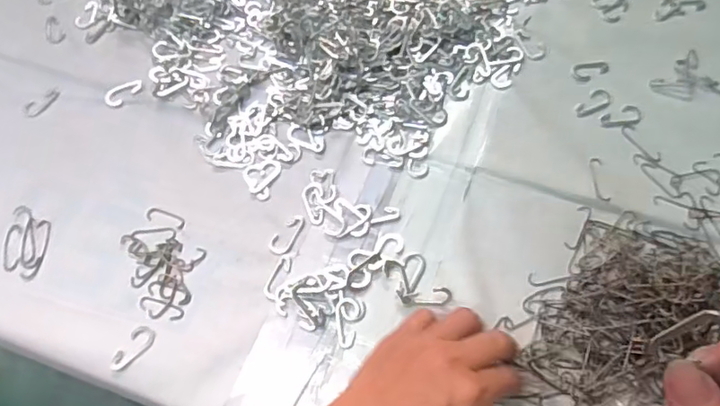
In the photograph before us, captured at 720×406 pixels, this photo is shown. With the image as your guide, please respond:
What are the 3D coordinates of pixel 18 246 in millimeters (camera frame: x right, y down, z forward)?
(-284, 36, 464)

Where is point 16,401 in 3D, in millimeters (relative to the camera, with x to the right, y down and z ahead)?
(-724, 417, 1175)

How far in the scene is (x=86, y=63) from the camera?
560mm

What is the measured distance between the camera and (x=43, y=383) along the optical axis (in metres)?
1.167

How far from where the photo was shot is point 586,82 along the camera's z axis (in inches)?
20.23

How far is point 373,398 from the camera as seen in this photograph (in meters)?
0.318

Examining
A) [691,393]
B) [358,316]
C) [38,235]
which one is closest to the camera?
[691,393]

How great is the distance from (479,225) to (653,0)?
0.314 meters

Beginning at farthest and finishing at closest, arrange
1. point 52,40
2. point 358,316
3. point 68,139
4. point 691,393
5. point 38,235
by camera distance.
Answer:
point 52,40 → point 68,139 → point 38,235 → point 358,316 → point 691,393

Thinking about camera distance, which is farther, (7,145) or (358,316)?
(7,145)

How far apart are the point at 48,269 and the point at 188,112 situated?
7.07 inches

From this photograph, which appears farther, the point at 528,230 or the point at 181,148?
the point at 181,148

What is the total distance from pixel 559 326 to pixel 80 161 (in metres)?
0.429

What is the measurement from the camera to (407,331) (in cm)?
35.5

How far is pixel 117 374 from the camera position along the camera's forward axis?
1.334 feet

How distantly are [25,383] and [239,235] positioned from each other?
39.58 inches

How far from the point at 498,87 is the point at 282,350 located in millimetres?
304

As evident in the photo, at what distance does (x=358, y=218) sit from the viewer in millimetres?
455

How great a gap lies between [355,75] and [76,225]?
275 millimetres

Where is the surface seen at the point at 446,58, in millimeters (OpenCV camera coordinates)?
(82, -136, 526)

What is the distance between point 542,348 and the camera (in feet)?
1.307

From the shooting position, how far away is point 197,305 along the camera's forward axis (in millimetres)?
433
